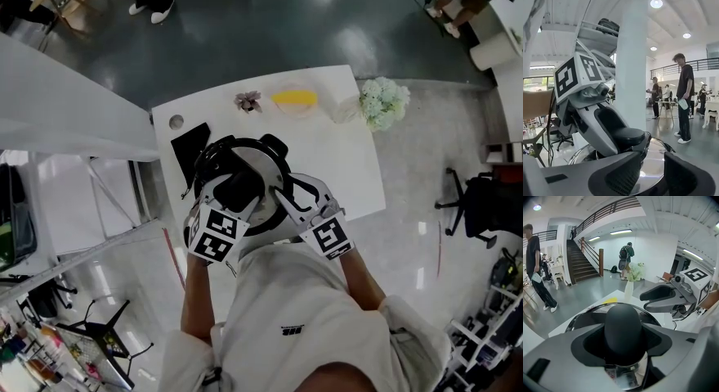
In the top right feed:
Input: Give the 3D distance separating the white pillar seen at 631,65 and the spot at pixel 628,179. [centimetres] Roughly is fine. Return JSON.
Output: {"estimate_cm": 87}
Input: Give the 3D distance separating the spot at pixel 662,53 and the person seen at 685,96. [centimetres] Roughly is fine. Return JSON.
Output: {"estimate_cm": 685}
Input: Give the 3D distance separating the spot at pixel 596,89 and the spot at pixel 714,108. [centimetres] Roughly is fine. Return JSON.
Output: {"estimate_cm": 263}
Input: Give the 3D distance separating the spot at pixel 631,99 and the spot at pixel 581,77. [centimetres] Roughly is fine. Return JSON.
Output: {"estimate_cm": 71}
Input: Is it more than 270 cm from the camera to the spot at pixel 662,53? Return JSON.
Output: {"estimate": true}
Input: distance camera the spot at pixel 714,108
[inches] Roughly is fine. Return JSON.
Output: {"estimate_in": 52}
